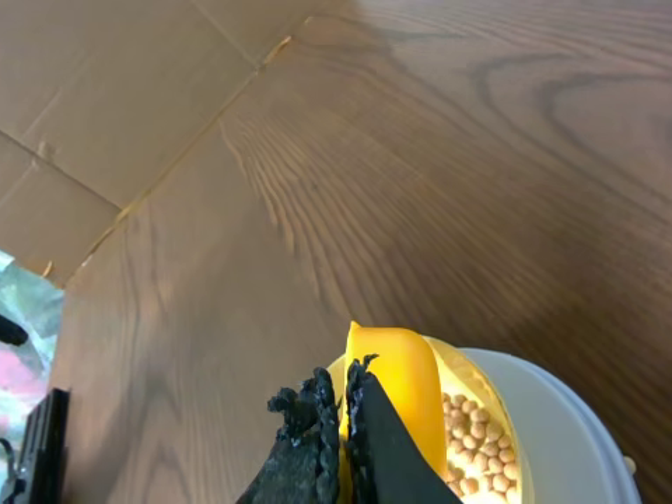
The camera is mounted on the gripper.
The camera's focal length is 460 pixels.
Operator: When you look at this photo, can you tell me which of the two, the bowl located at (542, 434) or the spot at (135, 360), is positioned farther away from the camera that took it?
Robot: The spot at (135, 360) sits farther back.
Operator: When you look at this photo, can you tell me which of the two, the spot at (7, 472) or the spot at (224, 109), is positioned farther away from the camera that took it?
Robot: The spot at (224, 109) sits farther back.
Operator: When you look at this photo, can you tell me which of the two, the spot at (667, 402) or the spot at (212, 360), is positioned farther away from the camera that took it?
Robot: The spot at (212, 360) sits farther back.
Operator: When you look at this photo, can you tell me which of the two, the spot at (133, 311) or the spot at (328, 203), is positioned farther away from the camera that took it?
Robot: The spot at (133, 311) sits farther back.
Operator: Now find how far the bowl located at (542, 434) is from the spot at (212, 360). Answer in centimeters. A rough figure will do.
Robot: Around 33 centimeters, point to point.
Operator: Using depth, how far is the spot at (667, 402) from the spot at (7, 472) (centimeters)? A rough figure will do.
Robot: Best guess: 65 centimeters.
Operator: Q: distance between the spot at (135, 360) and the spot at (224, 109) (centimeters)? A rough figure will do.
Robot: It's about 51 centimeters.
